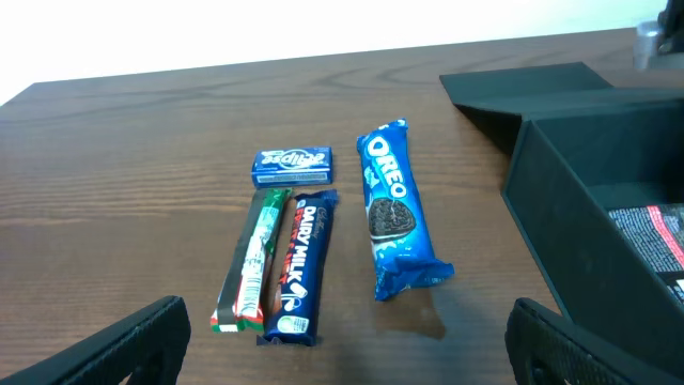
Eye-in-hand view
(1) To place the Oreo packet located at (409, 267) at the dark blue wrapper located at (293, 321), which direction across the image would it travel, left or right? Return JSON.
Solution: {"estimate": "left"}
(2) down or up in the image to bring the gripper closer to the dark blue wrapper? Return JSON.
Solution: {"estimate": "down"}
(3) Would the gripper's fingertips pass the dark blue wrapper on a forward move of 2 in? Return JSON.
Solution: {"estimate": false}
